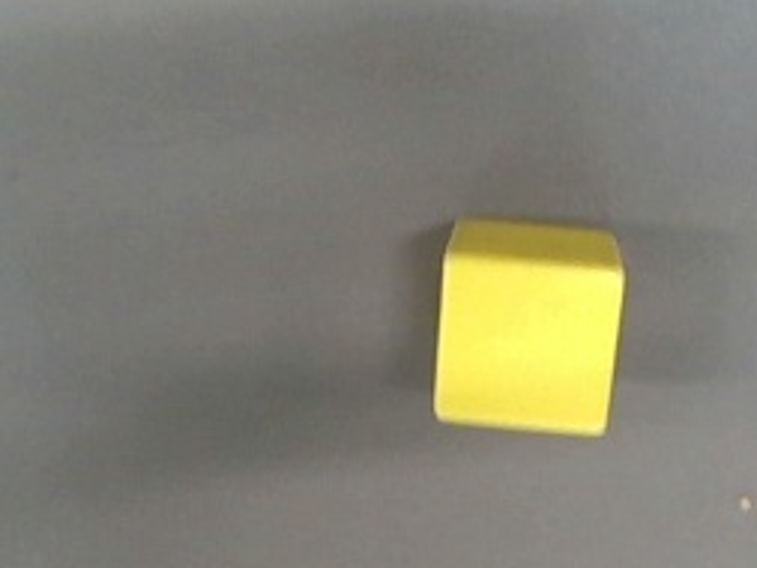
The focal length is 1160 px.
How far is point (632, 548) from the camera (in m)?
0.398
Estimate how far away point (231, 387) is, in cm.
38.2
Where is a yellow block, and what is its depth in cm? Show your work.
Location: (534, 291)
Edge pixels: (520, 429), (538, 227)
Apparent size = √((538 − 520)² + (429 − 227)²) = 203 px
Physical size ≈ 6.0 cm
Depth = focal length × physical size / apparent size = 1160 × 6.0 / 203 = 34.3 cm
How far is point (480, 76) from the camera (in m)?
0.343
